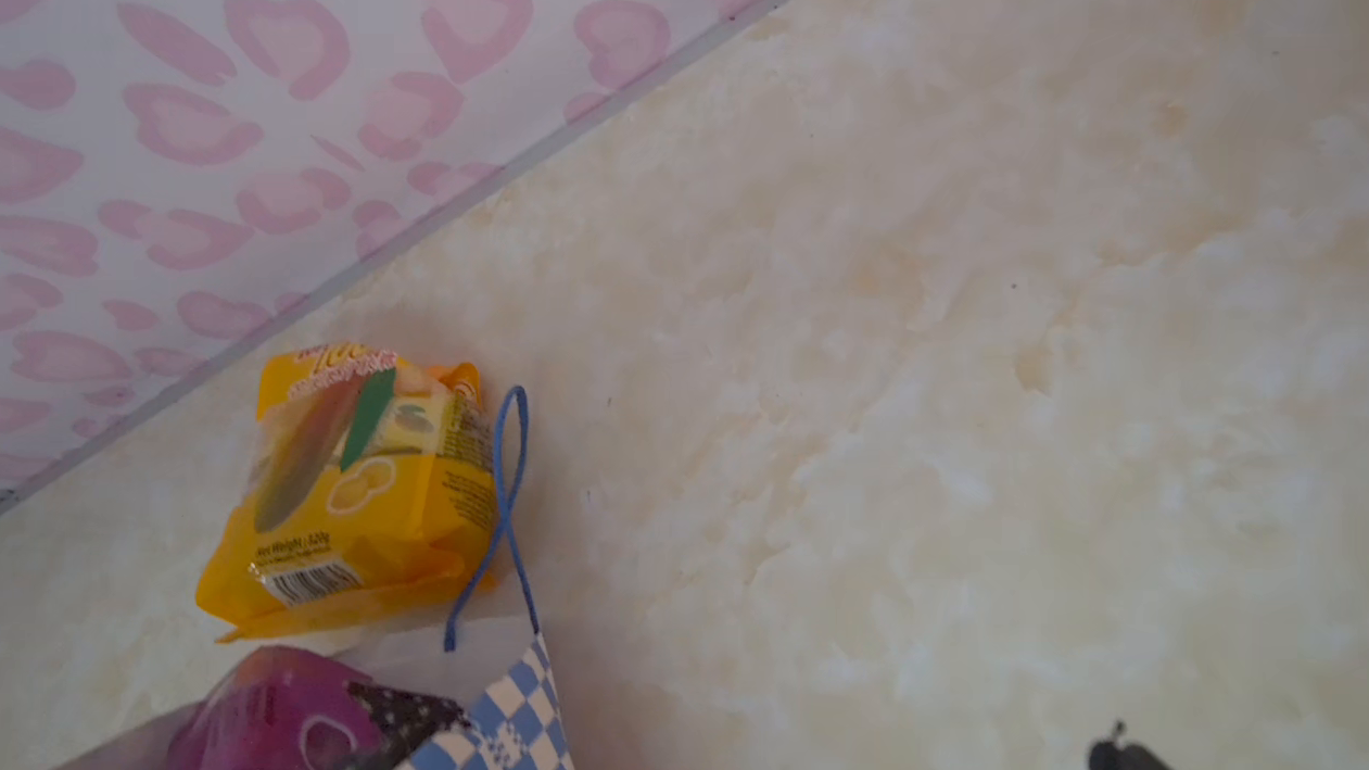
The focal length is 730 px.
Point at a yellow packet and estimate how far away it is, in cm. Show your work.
Pixel: (362, 524)
Opposite edges: (328, 346), (352, 624)
Apparent size = sqrt((352 - 328)^2 + (624 - 346)^2) = 279 px
Real size: about 14.2 cm
Depth = focal length * real size / apparent size = 730 * 14.2 / 279 = 37.2 cm
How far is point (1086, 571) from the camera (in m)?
0.272
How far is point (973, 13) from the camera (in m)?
0.359
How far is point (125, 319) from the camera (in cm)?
54.7
